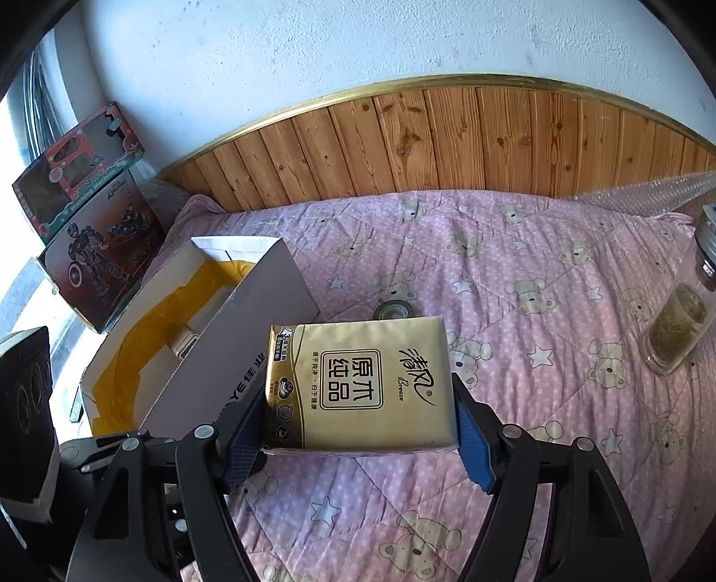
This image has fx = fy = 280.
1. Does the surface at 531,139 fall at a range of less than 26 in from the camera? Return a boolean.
True
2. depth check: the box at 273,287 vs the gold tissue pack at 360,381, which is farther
The box.
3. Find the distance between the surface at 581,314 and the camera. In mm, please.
~245 mm.
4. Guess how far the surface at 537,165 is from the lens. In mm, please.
~373 mm.
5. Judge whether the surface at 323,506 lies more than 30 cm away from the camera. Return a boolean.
False
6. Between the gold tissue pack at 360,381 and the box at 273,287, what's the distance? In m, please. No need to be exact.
~0.21 m.
